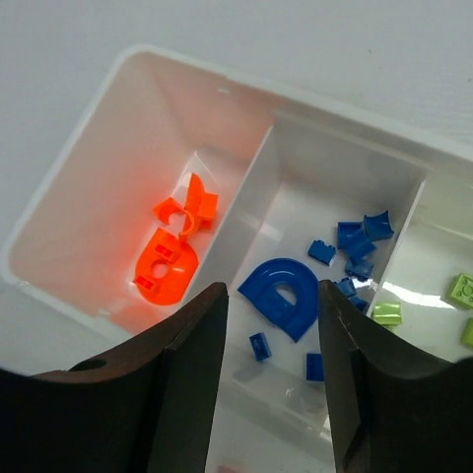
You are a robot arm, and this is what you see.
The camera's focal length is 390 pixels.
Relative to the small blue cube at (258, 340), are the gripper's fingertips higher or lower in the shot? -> Higher.
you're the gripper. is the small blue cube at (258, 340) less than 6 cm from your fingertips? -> No.
